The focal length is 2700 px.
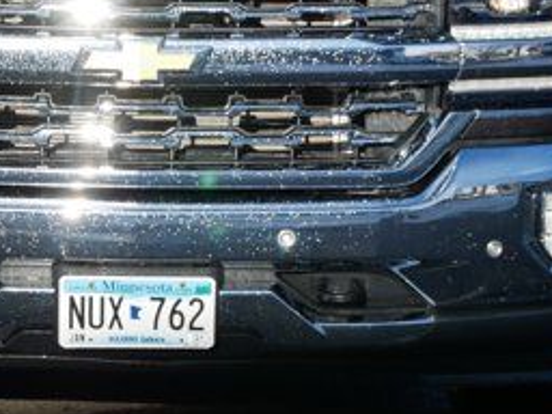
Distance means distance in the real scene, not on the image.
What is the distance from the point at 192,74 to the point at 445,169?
0.57 m

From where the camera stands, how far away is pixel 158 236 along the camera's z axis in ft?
18.1

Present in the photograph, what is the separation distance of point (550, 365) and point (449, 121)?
0.62 metres

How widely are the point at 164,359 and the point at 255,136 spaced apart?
0.50 m

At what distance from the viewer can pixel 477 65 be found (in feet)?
18.6

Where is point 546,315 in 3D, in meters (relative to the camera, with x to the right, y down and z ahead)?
(0.58, 0.23, 5.81)

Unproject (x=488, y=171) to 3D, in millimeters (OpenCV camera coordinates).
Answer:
(444, -75, 5666)

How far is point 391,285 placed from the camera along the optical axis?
564cm

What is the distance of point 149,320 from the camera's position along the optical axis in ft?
18.3

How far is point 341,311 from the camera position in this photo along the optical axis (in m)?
5.63

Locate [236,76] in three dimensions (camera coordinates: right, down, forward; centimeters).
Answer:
(-8, -27, 557)

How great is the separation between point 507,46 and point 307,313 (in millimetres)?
710

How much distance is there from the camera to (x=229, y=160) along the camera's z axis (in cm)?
561

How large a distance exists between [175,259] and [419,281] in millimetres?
520

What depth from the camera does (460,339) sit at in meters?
5.72

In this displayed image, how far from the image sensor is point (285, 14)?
5607mm

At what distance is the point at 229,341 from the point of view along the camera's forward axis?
18.4 feet

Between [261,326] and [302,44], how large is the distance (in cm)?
59
